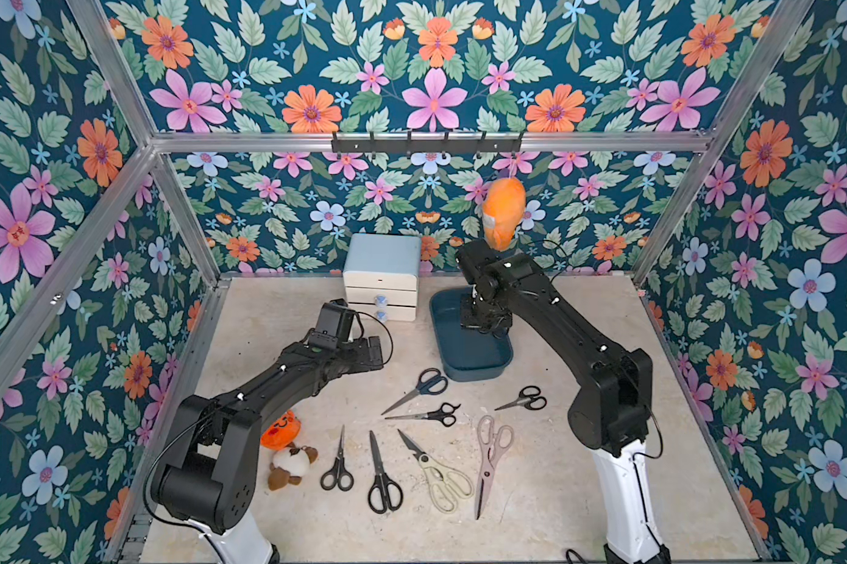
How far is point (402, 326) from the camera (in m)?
1.136
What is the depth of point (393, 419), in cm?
96.7
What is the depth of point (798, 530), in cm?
78.3
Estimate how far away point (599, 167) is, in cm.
102.1
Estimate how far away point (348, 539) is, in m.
0.810
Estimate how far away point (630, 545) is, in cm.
63.8
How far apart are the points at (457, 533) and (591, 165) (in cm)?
83.5
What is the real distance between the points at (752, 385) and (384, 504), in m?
0.759
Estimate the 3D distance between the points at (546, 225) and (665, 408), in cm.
51.4
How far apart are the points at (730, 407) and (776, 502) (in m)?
0.189
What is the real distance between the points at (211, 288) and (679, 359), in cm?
124.5
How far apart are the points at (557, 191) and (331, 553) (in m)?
0.922
